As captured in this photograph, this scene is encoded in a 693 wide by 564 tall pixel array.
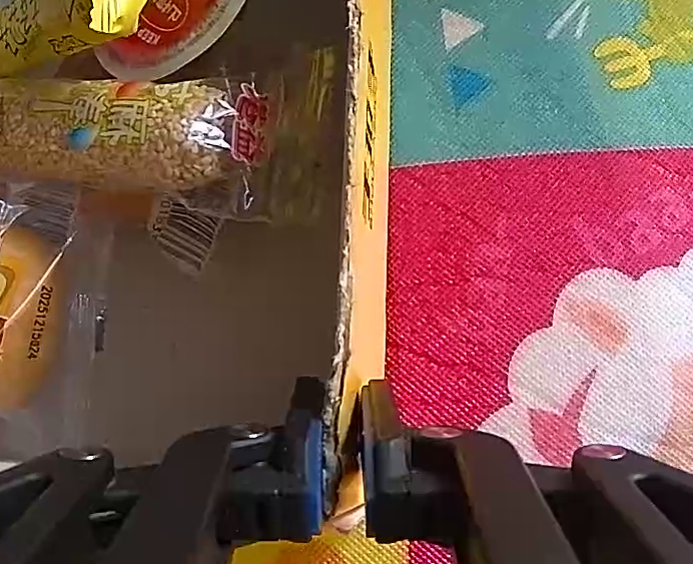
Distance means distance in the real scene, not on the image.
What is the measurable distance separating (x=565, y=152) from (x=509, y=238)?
0.034 m

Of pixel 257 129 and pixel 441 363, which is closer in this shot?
pixel 257 129

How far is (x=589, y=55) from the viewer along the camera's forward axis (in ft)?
0.767

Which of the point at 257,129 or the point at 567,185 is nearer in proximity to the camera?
the point at 257,129

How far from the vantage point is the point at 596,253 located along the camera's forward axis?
8.52 inches

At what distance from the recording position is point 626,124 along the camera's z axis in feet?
0.743

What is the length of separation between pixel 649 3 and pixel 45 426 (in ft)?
0.790

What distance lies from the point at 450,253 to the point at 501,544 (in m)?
0.157

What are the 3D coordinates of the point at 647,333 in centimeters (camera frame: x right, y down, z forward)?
(8.9, 1.6, 20.8)

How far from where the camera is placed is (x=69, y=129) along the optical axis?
17.9 centimetres

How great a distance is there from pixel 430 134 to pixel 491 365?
0.246 feet

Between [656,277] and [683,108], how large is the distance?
2.38 inches

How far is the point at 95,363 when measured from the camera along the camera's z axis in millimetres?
204

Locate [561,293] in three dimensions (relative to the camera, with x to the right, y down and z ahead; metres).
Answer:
(0.063, 0.004, 0.215)

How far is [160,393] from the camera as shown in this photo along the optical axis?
0.200 meters

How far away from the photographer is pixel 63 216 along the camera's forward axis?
0.633 feet

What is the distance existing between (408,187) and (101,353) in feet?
0.343

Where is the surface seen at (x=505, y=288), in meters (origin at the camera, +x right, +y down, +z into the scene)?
(0.047, 0.002, 0.217)

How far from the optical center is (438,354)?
21.5 centimetres

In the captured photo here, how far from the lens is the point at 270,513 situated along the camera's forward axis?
0.087 meters
